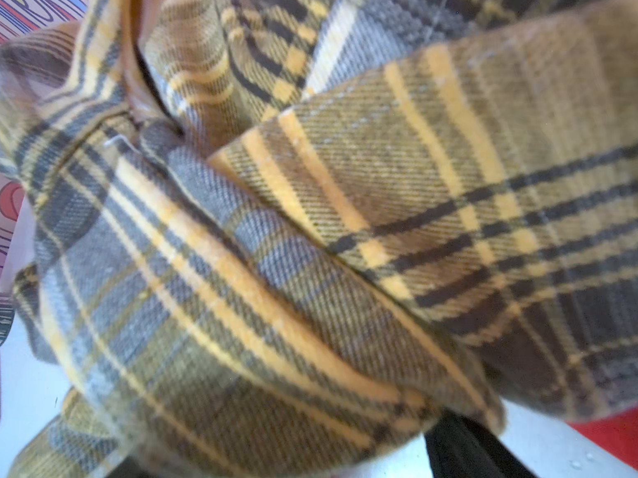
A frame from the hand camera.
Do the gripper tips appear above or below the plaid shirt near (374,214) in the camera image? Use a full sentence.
The gripper tips appear below the plaid shirt near (374,214) in the camera image.
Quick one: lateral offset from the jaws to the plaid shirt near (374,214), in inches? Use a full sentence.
The arm's lateral step to align the jaws with the plaid shirt near (374,214) is 0.6in to the right.
